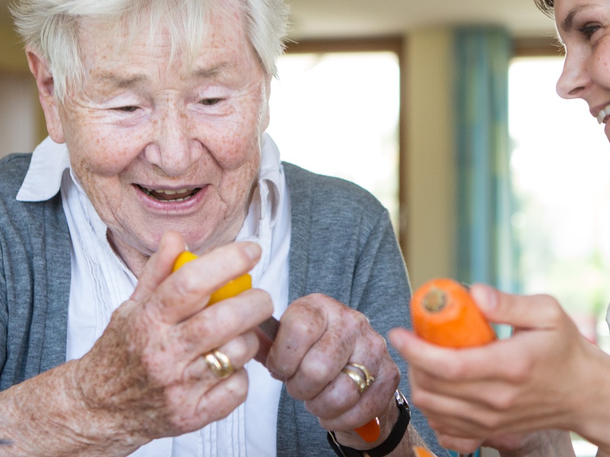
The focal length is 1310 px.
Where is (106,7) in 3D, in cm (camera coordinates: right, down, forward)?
(-24, -27, 165)

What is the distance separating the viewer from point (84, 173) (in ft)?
5.64

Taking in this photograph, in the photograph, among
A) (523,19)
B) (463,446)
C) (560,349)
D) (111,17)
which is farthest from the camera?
(523,19)

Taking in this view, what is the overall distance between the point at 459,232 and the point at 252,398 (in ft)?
24.6

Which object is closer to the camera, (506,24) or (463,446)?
(463,446)

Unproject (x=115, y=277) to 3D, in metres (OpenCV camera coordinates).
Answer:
(-0.26, 0.07, 1.81)

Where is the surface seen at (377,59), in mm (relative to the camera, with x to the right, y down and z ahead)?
(531, -1219, 9571)

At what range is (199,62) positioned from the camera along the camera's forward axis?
1.65 m

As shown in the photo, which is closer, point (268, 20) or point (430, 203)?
point (268, 20)

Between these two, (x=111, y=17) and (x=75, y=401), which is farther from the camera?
(x=111, y=17)

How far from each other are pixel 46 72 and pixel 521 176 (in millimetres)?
7833

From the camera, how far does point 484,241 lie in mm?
9113

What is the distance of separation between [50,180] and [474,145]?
294 inches

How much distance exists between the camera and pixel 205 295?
4.14 feet

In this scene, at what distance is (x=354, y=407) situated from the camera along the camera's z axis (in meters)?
1.47

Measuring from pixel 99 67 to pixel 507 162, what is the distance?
7703mm

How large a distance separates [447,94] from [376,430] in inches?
313

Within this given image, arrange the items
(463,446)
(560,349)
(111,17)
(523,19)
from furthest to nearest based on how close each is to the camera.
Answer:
(523,19)
(111,17)
(463,446)
(560,349)

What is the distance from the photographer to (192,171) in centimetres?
168

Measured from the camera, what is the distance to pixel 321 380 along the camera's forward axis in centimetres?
143

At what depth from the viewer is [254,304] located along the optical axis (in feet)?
4.21

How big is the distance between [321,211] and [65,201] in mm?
360

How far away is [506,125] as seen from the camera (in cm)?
923
